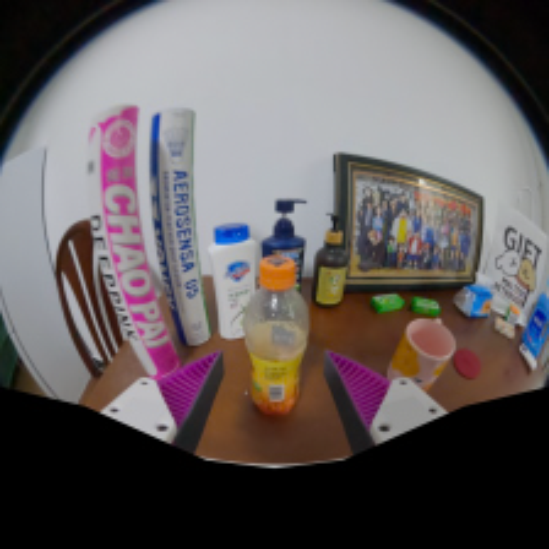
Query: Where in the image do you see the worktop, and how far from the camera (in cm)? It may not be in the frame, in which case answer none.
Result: <295, 437>, 21.5 cm
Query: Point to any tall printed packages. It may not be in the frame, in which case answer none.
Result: <177, 216>
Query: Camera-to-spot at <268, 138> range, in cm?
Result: About 47.4 cm.
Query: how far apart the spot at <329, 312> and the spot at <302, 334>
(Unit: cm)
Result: About 30.2 cm.
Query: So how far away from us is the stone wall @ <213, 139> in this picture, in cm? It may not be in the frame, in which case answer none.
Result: none
